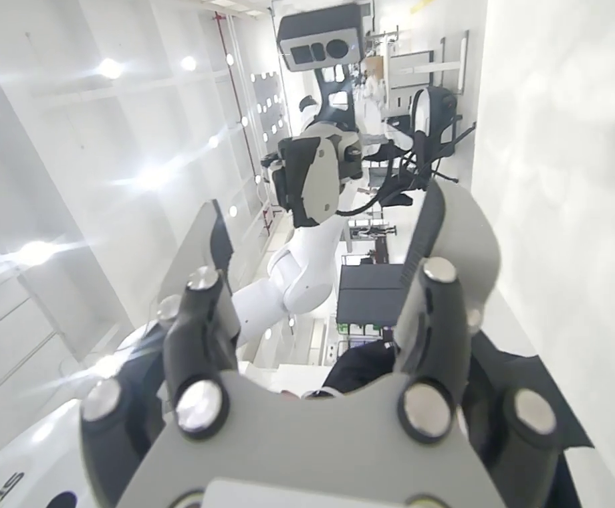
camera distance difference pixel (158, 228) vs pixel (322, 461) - 4.80 m
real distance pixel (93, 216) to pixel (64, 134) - 1.08 m
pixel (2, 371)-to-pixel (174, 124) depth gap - 1.11 m
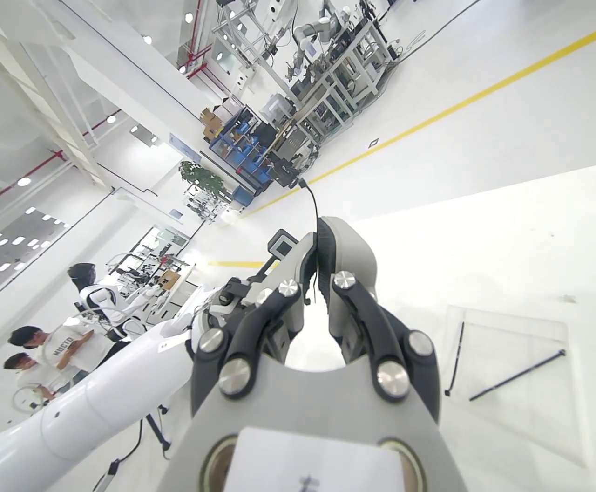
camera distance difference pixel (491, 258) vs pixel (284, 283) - 0.19 m
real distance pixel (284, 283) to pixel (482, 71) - 2.57 m
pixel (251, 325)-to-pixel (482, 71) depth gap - 1.68 m
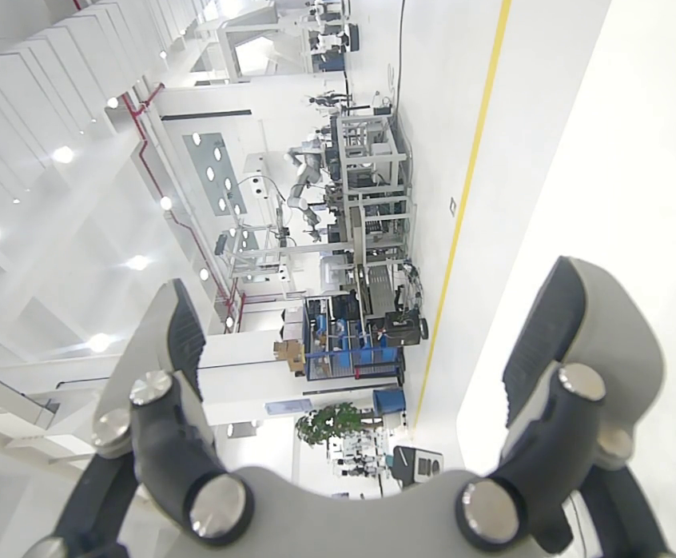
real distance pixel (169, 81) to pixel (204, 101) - 0.60 m
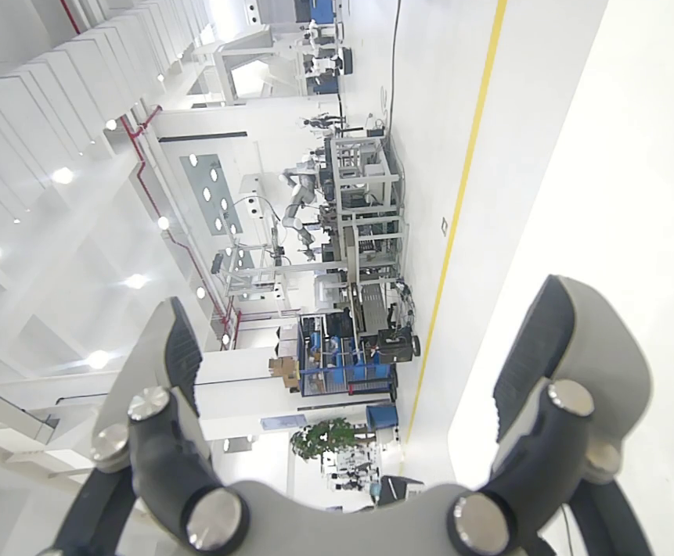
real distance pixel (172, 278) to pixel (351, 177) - 4.11 m
